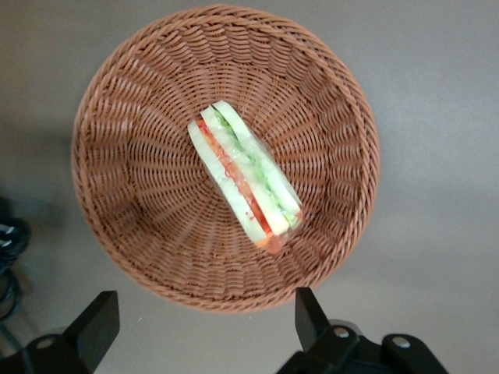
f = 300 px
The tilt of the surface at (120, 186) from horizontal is 61 deg.
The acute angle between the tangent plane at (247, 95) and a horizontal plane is 5 deg.
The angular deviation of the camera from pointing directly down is 12 deg.
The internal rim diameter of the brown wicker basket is 27.2 cm.
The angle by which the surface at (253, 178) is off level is 42 deg.
